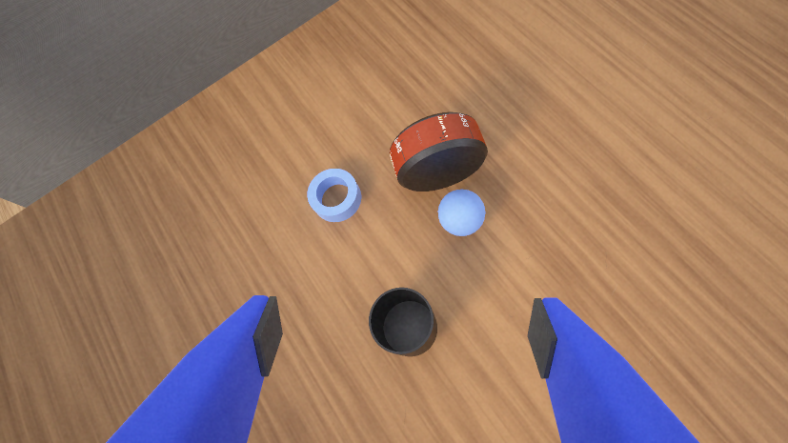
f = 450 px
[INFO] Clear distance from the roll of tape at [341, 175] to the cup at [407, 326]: 9.9 cm
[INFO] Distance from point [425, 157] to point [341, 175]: 10.7 cm
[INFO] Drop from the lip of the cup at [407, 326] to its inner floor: 5.3 cm
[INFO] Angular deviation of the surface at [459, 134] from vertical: 64°
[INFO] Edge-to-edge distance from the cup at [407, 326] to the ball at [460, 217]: 6.6 cm
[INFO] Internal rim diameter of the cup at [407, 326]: 4.7 cm
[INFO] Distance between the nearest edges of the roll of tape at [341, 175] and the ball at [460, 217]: 8.1 cm
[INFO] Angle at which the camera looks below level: 69°
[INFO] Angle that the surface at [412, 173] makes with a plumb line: 1°
